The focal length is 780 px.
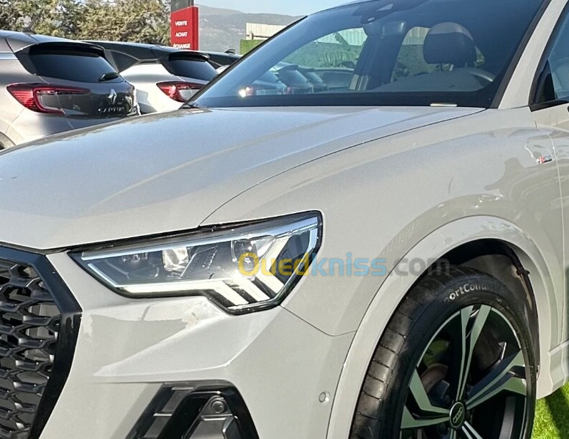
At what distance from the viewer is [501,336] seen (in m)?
2.10

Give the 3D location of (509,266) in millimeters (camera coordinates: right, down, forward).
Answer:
(646, 136, 2185)

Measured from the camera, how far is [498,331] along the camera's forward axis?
209cm

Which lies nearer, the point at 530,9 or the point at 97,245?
the point at 97,245

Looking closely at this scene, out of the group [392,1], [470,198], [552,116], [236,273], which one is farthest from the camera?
[392,1]

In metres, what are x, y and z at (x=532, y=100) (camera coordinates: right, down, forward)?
(0.76, -0.36, 2.34)

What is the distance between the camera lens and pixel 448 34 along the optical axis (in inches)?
106

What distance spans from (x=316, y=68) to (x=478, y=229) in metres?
1.24

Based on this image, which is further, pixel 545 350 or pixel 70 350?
pixel 545 350

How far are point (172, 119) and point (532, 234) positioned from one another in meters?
1.21

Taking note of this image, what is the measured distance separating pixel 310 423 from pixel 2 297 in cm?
73

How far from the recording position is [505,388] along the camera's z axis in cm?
210

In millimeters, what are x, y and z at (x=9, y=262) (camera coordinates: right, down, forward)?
(-598, 97, 1748)

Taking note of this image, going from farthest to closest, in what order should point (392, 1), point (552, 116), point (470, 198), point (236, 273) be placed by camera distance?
point (392, 1) → point (552, 116) → point (470, 198) → point (236, 273)

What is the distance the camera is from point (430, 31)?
2777 mm

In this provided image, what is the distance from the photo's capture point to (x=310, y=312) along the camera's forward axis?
5.34ft

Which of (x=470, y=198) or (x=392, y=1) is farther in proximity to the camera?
(x=392, y=1)

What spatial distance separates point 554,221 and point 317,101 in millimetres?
862

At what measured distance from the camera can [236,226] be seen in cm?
163

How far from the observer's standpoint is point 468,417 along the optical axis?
2020 millimetres

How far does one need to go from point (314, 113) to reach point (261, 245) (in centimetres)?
83

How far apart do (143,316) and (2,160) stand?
3.13 ft

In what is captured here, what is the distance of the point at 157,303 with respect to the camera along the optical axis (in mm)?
1599
